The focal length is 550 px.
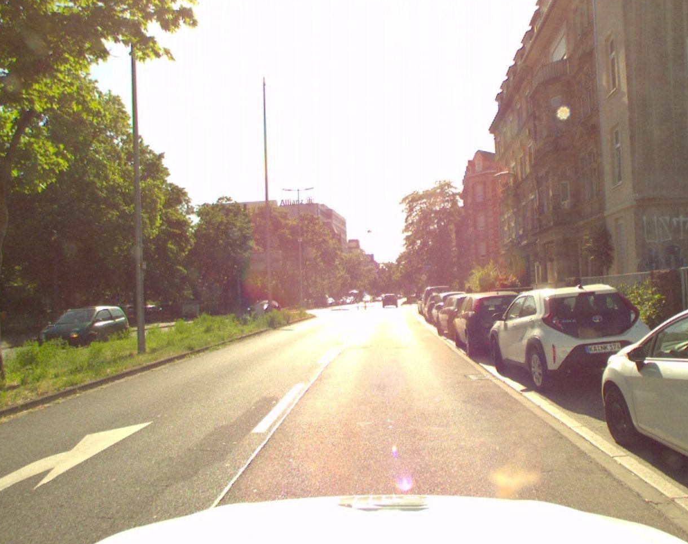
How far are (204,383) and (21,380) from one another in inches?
112

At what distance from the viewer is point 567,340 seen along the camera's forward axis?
767 cm

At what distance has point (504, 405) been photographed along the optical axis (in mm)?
7289

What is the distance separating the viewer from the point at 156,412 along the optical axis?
24.4ft

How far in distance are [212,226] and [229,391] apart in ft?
172

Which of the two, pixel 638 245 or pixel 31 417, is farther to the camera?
pixel 638 245

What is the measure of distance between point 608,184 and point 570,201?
4.90 m

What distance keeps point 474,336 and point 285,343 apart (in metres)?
7.39

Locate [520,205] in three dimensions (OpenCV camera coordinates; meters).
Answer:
(13.10, -4.86, 39.82)

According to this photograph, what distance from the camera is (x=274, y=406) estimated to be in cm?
753

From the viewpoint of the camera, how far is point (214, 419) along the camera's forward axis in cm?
702

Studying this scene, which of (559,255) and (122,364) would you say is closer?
(122,364)

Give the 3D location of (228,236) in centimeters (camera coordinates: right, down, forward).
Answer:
(-1246, -369, 6044)

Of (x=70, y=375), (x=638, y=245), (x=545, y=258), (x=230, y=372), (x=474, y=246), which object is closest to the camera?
(x=70, y=375)

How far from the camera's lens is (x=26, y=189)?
9.20 metres

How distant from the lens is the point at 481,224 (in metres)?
66.9

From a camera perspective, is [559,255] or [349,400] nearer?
[349,400]

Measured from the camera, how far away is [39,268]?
40.4 m

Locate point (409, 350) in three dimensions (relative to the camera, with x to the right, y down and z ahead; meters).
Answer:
(1.81, 2.12, 14.82)

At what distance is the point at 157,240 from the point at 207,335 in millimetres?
31067

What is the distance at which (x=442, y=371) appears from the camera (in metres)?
10.6

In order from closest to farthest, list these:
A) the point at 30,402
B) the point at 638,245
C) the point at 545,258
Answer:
the point at 30,402, the point at 638,245, the point at 545,258

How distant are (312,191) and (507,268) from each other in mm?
18214
